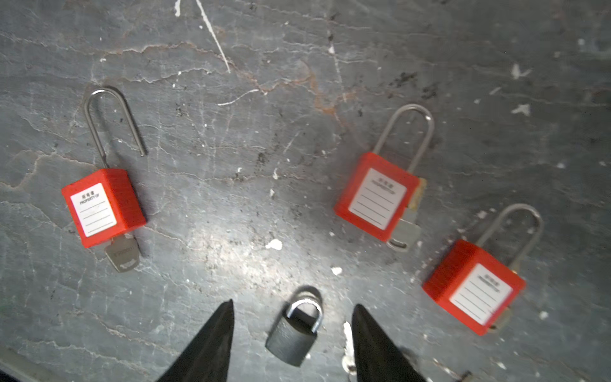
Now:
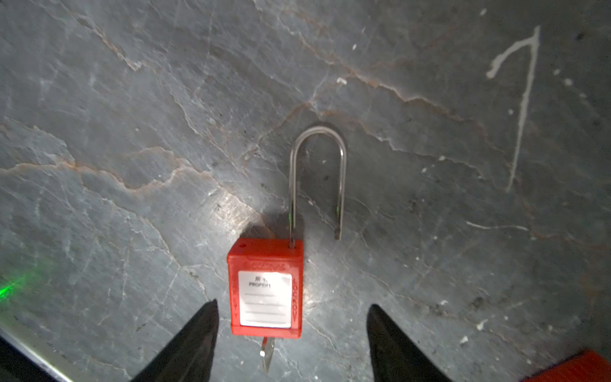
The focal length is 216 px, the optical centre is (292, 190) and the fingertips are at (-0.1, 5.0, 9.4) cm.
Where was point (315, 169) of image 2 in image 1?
[113, 118]
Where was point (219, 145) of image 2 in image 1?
[54, 131]
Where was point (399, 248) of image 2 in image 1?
[188, 144]
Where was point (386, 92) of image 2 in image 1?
[128, 53]
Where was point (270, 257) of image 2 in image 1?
[87, 177]
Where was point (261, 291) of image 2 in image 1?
[88, 205]
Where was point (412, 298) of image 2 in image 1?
[217, 177]
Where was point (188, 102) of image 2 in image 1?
[28, 114]
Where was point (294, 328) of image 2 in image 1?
[119, 222]
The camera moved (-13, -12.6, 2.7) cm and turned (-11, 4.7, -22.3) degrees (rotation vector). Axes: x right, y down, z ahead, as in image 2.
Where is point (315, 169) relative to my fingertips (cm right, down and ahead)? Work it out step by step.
Match in image 1: (113, 118)
Lens distortion: small
With the camera's turn undone = (113, 118) rotated by (11, -4.7, 22.3) degrees = (114, -22)
Disparity in x = 114 - 315 = -201 px
Pixels from centre = 114 - 292 = -178 px
Depth = (focal length · move right - pixels from centre · move ahead) / disparity = (216 · (-13) - (-178) · 2.7) / (-201) = (-2808 - (-480.6)) / (-201) = -2327.4 / (-201) = 11.6 cm
Right of the camera = (x - centre x) · depth / focal length = (315 - 292) · 11.6 / 216 = 1.2 cm
Down from the camera = (y - centre y) · depth / focal length = (169 - 190) · 11.6 / 216 = -1.1 cm
From the fingertips = (right, down, depth) - fingertips = (1.2, -1.1, 11.6) - (-0.1, 5.0, 9.4) = (1.3, -6.1, 2.2) cm
Would closing now pinch that exact spot? no
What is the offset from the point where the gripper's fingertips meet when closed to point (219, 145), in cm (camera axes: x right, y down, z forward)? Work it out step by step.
Match in image 1: (54, 131)
Lens distortion: small
With the camera's turn undone = (54, 131) rotated by (11, -4.7, 22.3) degrees = (36, -40)
Disparity in y = -40 - 145 = -185 px
Pixels from centre = -40 - 190 = -230 px
Depth = (focal length · move down - pixels from centre · move ahead) / disparity = (216 · (-12.6) - (-230) · 2.7) / (-185) = (-2721.6 - (-621)) / (-185) = -2100.6 / (-185) = 11.4 cm
Right of the camera ≈ -3.8 cm
Down from the camera ≈ -2.2 cm
From the fingertips = (right, down, depth) - fingertips = (-3.8, -2.2, 11.4) - (-0.1, 5.0, 9.4) = (-3.7, -7.2, 2.0) cm
Would closing now pinch that exact spot? no
